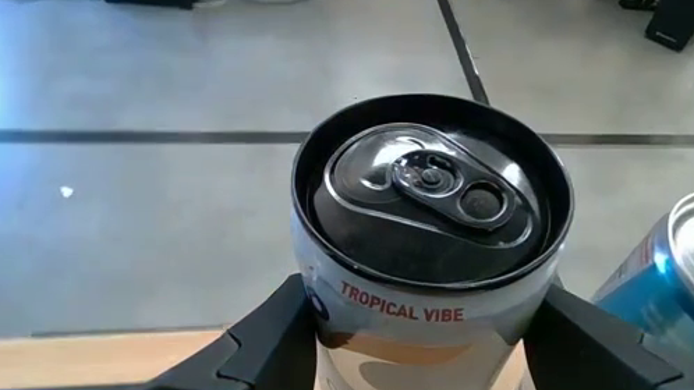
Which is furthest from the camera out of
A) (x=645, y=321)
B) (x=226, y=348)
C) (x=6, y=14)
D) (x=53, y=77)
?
(x=6, y=14)

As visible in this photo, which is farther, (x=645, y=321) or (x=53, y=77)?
(x=53, y=77)

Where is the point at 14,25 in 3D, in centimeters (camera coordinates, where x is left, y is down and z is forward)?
(161.4, -82.2, 239.1)

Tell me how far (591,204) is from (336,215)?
1.906 metres

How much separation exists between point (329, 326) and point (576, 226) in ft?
5.833

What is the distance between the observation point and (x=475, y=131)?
0.319ft

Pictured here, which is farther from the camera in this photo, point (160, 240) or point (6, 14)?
point (6, 14)

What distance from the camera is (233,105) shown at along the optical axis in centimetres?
205.2

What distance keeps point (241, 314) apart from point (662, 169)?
1.852m

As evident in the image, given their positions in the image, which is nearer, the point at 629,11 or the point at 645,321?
the point at 645,321

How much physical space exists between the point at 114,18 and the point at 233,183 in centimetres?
138.4

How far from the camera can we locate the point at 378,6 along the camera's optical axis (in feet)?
9.023

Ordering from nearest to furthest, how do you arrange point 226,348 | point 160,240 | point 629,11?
point 226,348
point 160,240
point 629,11

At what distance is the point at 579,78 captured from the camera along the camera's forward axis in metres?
2.343

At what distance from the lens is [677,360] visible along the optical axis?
0.201 feet

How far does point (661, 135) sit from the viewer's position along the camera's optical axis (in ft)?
6.729

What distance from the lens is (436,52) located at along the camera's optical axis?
8.028ft

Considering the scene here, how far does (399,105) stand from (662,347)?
6.7 centimetres

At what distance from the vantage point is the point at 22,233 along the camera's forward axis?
1.553 metres

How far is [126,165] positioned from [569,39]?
245.7 centimetres

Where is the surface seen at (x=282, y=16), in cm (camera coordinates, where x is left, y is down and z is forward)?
(35.2, -99.4, 260.2)

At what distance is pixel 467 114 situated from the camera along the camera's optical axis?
0.098m

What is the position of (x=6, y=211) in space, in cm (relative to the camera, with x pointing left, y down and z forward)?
(113.7, 5.7, 161.5)
